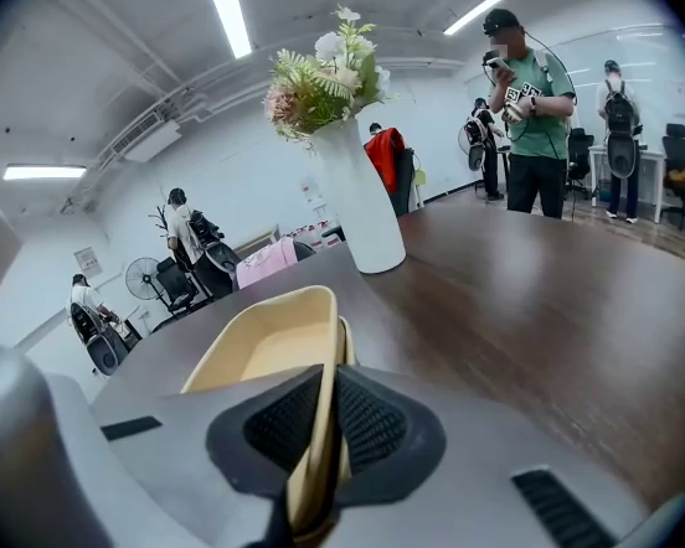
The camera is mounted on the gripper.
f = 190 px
<question>What distance separates the spot at pixel (387,119) from the camera (inches)? Reply in plain English.</question>
<answer>Seen from the camera, the spot at pixel (387,119) lies at a depth of 110.0 inches.</answer>
<question>Distance of the spot at pixel (251,392) from the lens (inches)? Reply in plain English.</question>
<answer>Along the camera's viewing axis, the spot at pixel (251,392) is 2.6 inches out.</answer>
<question>Less than 1 inch between the lens and the spot at pixel (417,406)? Write 1 for yes and 0 for no.</question>
<answer>0</answer>
<question>Okay, the spot at pixel (251,158) versus the spot at pixel (242,362): which one's closer to the camera? Reply in plain English.</question>
<answer>Of the spot at pixel (242,362) and the spot at pixel (251,158), the one nearer the lens is the spot at pixel (242,362).</answer>
<question>What's the camera depth reading for the spot at pixel (226,187) (inches)? Reply in plain English.</question>
<answer>The camera is separated from the spot at pixel (226,187) by 101.9 inches.</answer>
<question>The spot at pixel (410,222) is how far from the camera (inches)? Reply in plain English.</question>
<answer>From the viewpoint of this photo, the spot at pixel (410,222) is 18.6 inches away.</answer>
